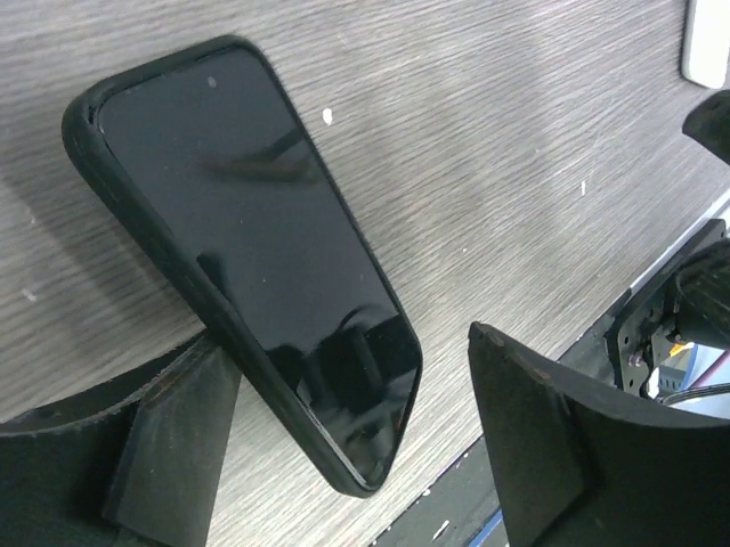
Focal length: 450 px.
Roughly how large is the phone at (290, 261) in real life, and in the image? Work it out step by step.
Real span ≈ 14.2 cm
Edges: (135, 69), (410, 410)
Span in the image = √((410 − 135)² + (410 − 69)²) = 438 px
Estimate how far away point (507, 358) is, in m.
0.11
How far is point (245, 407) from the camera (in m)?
0.17
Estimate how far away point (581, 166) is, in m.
0.27
